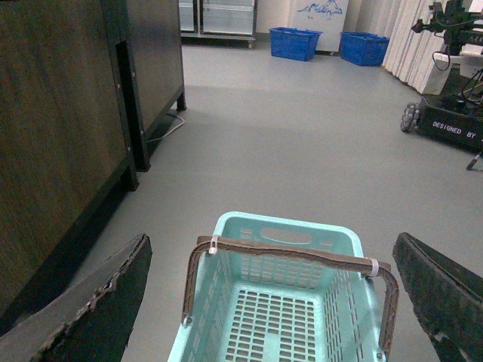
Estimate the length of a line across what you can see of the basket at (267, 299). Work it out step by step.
Physical size ~ 28.0 cm
Opposite edges: (186, 286), (397, 286)
Size in pixels = 397 - 186 = 211 px
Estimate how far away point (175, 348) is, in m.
0.396
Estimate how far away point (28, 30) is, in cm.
52.6
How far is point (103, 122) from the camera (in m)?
0.816
